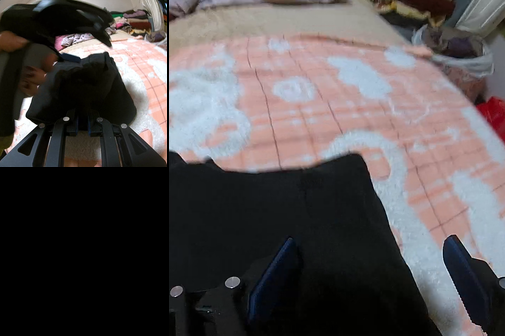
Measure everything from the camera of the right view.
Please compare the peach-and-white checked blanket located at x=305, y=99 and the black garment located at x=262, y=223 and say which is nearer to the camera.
Closer: the black garment

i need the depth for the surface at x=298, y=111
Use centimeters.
I'd estimate 26.9 centimeters.

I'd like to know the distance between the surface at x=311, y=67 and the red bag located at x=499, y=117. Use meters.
Estimated: 1.242 meters.

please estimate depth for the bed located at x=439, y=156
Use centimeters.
Somewhere near 27.7 centimeters.

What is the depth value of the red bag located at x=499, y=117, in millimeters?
Depth: 1030 millimeters.

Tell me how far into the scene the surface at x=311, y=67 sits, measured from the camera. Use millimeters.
The surface at x=311, y=67 sits about 341 millimeters away.

